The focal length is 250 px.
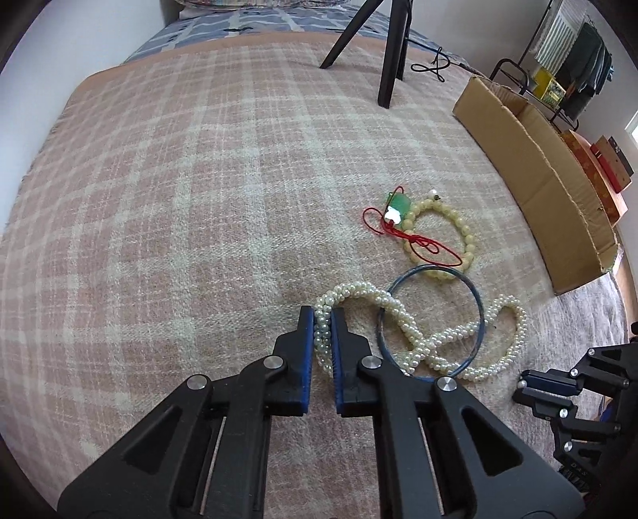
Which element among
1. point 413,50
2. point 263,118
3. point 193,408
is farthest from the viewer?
point 413,50

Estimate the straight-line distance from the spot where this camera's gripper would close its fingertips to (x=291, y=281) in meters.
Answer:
0.024

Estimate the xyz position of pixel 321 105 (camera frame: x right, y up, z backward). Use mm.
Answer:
(1, 142, -207)

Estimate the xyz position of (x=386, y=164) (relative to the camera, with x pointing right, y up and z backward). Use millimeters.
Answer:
(53, 69, -181)

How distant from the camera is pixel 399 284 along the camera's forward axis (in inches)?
5.44

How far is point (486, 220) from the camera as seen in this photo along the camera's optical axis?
17.3 cm

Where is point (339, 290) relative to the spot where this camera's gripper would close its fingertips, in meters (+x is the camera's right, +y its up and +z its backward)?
(0.010, 0.015, 0.002)

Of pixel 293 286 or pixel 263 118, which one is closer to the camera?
pixel 293 286

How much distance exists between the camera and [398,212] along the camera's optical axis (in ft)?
0.510

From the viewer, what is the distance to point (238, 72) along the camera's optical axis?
0.228 m

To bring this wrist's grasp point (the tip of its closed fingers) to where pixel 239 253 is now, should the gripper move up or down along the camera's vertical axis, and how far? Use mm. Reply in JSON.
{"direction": "up", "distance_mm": 34}

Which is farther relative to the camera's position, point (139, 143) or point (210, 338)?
point (139, 143)

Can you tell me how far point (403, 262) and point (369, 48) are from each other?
1.357 feet

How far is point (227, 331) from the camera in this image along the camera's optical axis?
0.376ft

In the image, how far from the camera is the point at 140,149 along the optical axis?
15.7 cm

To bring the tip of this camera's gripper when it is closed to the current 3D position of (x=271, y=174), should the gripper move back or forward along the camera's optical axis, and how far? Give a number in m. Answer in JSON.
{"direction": "forward", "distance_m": 0.029}

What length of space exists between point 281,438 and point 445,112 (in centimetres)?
35.9

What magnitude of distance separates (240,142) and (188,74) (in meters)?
0.190

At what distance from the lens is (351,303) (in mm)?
130

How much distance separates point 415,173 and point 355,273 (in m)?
0.104

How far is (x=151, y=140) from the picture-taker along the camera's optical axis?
16.3cm

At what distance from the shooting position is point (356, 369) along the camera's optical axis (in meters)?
0.077

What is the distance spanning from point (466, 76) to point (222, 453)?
0.656 meters

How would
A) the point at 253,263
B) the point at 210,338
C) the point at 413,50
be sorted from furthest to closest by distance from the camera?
the point at 413,50 → the point at 253,263 → the point at 210,338

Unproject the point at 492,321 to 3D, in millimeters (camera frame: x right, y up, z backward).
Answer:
(119, -48, -134)

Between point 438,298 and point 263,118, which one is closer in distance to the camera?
point 438,298

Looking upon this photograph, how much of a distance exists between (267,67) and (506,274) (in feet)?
1.106
